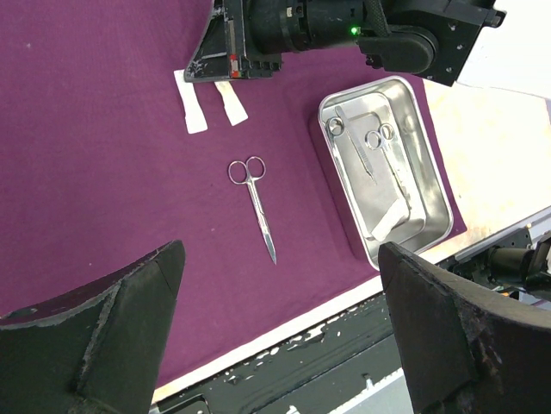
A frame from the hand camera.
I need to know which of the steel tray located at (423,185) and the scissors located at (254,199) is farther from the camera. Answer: the steel tray
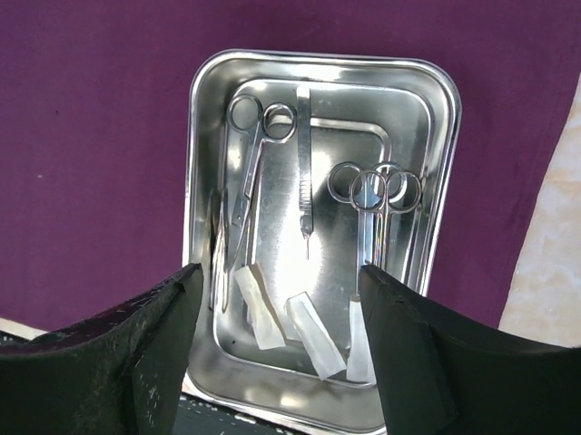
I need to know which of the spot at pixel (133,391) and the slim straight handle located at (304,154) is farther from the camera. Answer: the slim straight handle located at (304,154)
